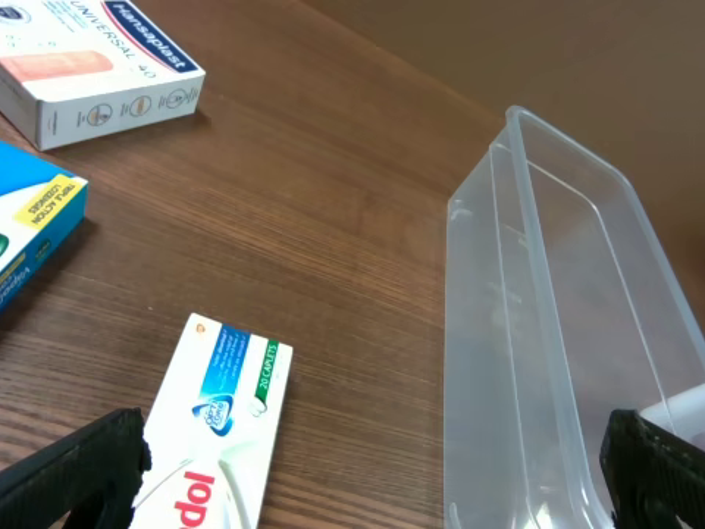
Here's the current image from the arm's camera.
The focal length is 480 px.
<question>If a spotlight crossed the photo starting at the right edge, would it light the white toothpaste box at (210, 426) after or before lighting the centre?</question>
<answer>after</answer>
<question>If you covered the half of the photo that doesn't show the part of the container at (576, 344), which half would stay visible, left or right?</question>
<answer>right</answer>
